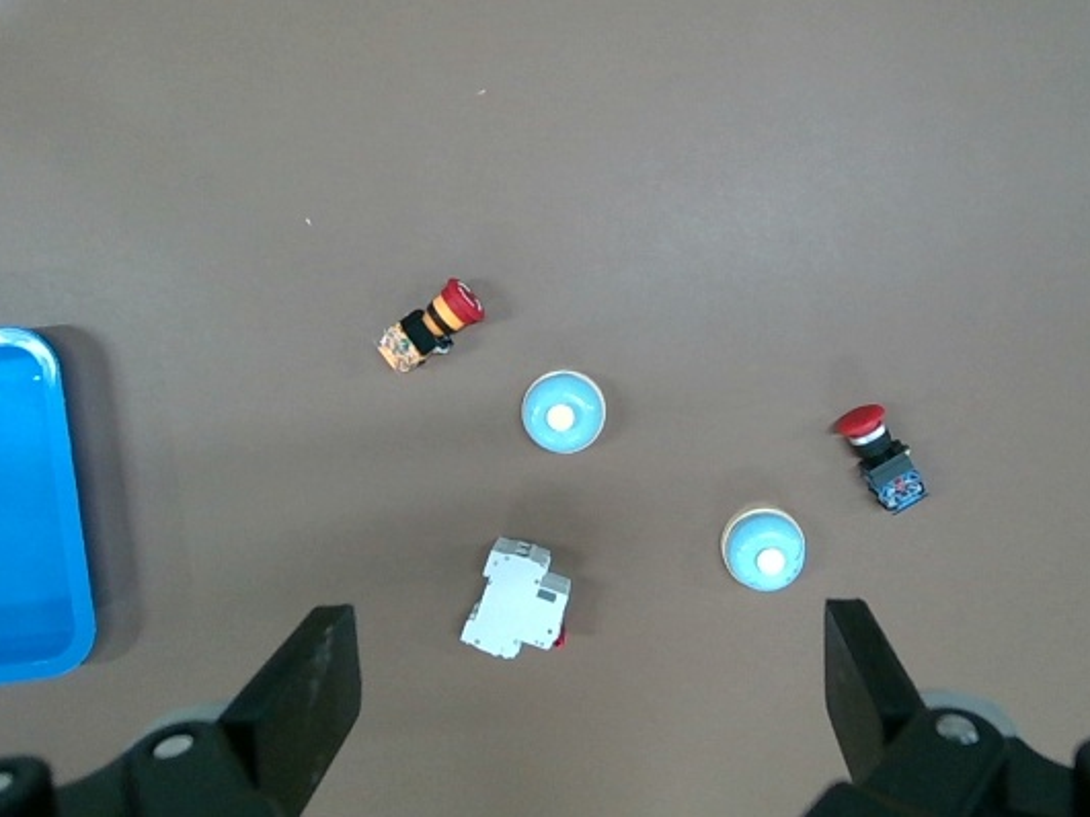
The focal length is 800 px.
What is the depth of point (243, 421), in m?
0.616
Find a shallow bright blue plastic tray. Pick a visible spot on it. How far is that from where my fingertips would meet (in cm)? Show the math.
Where the fingertips would meet: pixel (590, 616), depth: about 16.4 cm
Shallow bright blue plastic tray: pixel (37, 612), depth: about 61.3 cm
Ahead = object depth - fingertip depth = 61.3 - 16.4 = 44.9 cm
Right of the fingertips: about -46.1 cm
Down from the fingertips: about 16.3 cm
Distance = sqrt(ahead^2 + right^2 + down^2) = sqrt(44.9^2 + (-46.1)^2 + 16.3^2) = 66.4 cm
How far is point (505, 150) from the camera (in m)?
0.611
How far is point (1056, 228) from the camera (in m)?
0.620
